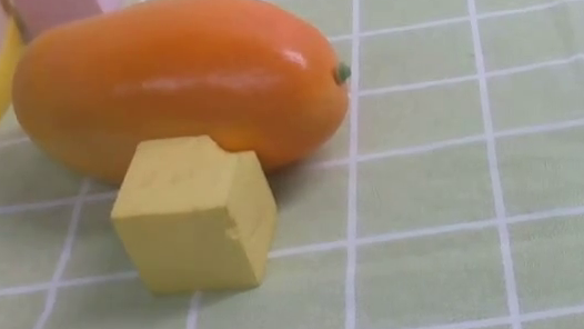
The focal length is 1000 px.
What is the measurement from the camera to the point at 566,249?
303 mm

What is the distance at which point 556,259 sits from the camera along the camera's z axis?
30.1cm

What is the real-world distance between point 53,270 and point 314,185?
9.1 centimetres

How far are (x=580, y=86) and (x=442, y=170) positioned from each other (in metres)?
0.063

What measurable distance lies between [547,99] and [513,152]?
0.029 meters

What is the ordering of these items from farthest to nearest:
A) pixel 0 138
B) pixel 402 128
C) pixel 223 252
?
1. pixel 0 138
2. pixel 402 128
3. pixel 223 252

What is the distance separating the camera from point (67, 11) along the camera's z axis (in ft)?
1.436

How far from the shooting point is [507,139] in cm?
34.6

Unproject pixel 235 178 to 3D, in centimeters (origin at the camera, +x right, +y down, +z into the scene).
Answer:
(-1.7, 0.4, 31.4)

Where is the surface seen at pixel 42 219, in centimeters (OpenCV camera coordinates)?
(-8.7, 2.0, 37.4)

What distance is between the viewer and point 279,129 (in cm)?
32.8

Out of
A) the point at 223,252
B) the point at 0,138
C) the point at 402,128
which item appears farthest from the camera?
the point at 0,138

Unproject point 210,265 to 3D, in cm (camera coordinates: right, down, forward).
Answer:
(-2.5, 3.1, 32.0)

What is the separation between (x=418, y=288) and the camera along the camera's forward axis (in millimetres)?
307

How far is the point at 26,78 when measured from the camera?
0.353m

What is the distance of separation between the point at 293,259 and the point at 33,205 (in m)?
0.107

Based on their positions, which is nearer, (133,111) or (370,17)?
(133,111)

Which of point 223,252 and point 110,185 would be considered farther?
point 110,185

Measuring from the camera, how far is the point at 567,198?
0.318 m

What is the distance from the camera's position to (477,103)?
0.363m

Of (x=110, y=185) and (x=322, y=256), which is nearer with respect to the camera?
(x=322, y=256)

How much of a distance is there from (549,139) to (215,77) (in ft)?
0.377

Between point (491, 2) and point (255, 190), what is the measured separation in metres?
0.143
